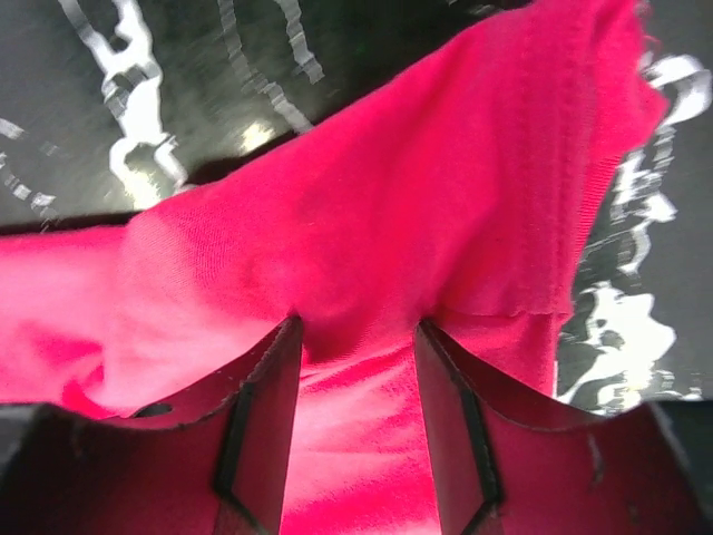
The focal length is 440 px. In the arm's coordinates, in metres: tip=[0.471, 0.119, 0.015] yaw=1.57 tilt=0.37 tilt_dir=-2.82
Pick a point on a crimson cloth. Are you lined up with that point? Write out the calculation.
Crimson cloth: pixel (441, 200)
Spot straight below the gripper: (355, 329)
Gap right in the image ≈ 0.025 m
Gap up in the image ≈ 0.048 m
Image right, in the arm's axes = (cos(yaw), sin(yaw)) = (cos(1.57), sin(1.57)) = (0.001, 1.000)
Image up, in the arm's axes = (-sin(yaw), cos(yaw)) = (-1.000, 0.001)
Move = gap right × image right + gap up × image up = 0.025 × (0.001, 1.000) + 0.048 × (-1.000, 0.001) = (-0.048, 0.025) m
Goal = tip + move = (0.471, 0.119) + (-0.048, 0.025) = (0.423, 0.144) m
Distance to move = √((-0.048)² + 0.025²) = 0.054 m
Lined up (within 0.02 m)? 0.054 ≥ 0.02, so no
